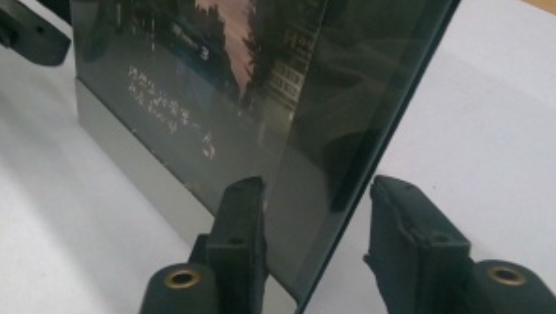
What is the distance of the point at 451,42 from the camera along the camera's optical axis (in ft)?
0.99

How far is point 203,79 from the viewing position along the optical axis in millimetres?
120

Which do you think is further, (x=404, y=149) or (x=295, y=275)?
(x=404, y=149)

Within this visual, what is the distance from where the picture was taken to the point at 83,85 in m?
0.20

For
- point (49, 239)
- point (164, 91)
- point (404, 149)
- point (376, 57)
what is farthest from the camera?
point (404, 149)

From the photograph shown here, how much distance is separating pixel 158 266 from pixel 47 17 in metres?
0.20

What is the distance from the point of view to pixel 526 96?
0.864ft

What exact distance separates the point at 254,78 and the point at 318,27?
2.2cm

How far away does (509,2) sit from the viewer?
35.3cm

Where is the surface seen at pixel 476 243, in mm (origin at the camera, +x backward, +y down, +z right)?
(-183, 40, 91)

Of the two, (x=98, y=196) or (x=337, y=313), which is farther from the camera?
(x=98, y=196)

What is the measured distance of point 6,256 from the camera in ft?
0.54

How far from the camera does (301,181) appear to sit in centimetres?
9.4

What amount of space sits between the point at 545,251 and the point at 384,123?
6.23 inches

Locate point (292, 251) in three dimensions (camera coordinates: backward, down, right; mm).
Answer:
(-107, 25, 4)

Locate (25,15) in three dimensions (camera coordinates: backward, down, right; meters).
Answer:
(-0.182, -0.061, -0.110)

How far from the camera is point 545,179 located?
0.703 feet

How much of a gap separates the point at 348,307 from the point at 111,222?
0.11 m

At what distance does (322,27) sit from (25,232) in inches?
6.25

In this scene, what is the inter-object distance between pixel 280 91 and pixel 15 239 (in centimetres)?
14.4

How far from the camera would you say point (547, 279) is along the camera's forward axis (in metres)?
0.17

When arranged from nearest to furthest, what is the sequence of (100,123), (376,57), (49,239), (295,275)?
(376,57) < (295,275) < (49,239) < (100,123)
